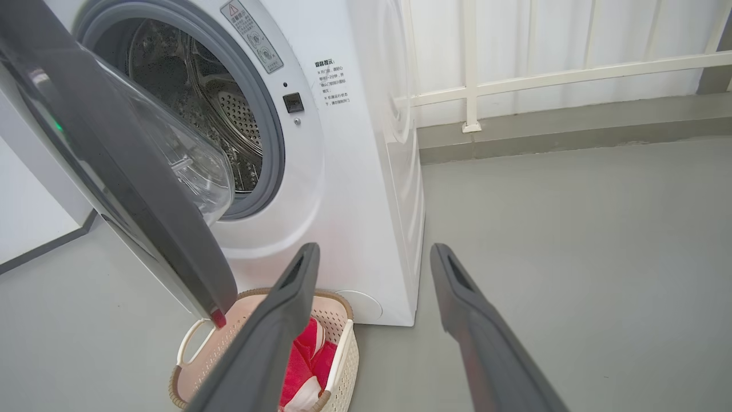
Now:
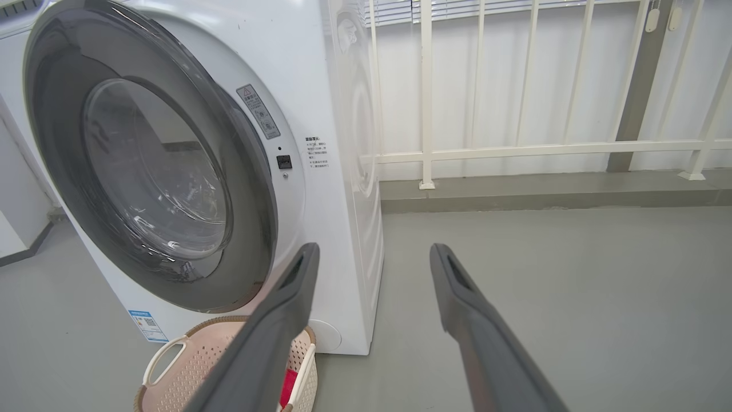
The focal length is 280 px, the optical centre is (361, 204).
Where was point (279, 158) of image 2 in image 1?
[286, 98]
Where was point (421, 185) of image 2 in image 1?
[464, 128]
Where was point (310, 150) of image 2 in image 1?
[323, 80]
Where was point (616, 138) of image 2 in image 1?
[718, 48]
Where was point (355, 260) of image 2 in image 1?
[394, 223]
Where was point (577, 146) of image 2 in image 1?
[663, 63]
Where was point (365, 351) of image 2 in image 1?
[409, 322]
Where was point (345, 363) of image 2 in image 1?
[388, 335]
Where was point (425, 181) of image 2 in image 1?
[469, 123]
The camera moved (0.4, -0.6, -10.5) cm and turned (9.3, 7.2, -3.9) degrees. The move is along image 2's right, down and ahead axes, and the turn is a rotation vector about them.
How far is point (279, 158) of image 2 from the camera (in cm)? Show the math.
Same point in image 1: (286, 98)
Lens distortion: small
With the camera's turn undone = (286, 98) rotated by (-9.3, -7.2, 3.9) degrees = (257, 138)
Parallax in x = 257 - 279 = -22 px
Pixels from centre = 257 - 361 = -104 px
Depth = (focal length · move right - pixels from centre · move ahead) / parallax = (280 · 0.4 - (-104) · (-10.5)) / (-22) = (112 - 1092) / (-22) = -980 / (-22) = 44.5 cm
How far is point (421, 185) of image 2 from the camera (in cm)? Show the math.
Same point in image 1: (464, 128)
Lens distortion: small
With the camera's turn undone = (464, 128) rotated by (-9.3, -7.2, 3.9) degrees = (426, 183)
Parallax in x = 426 - 421 = 5 px, too small to triangulate
Depth by eye ≈ 126.3 cm
